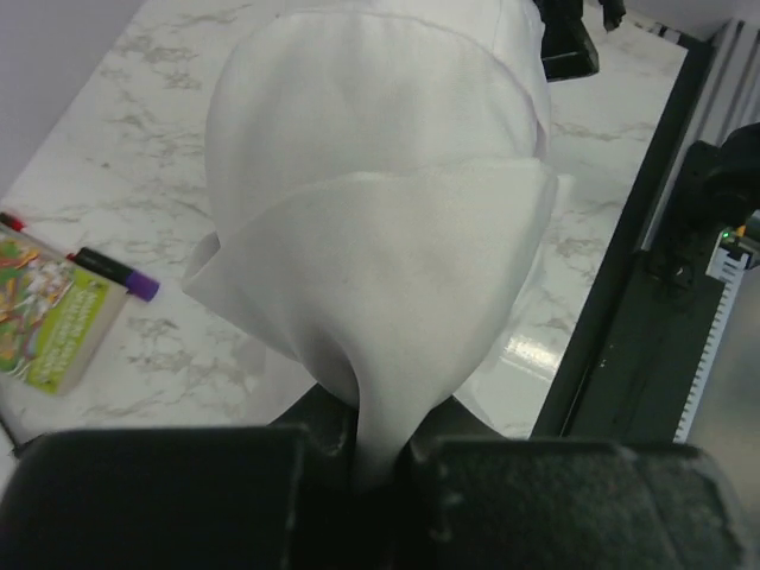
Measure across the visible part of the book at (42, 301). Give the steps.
Real size: about 13.2 cm
Edges: (5, 372), (66, 258)
Size in the image = sqrt((66 - 5)^2 + (372 - 258)^2) = 129 px
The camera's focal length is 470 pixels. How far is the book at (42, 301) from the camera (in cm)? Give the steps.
Depth = focal length * real size / size in the image = 470 * 13.2 / 129 = 48.1 cm
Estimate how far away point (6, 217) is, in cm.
56.2
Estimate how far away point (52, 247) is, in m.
0.558
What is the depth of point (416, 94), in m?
0.103
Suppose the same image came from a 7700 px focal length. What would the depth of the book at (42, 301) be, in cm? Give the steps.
Depth = focal length * real size / size in the image = 7700 * 13.2 / 129 = 787.9 cm
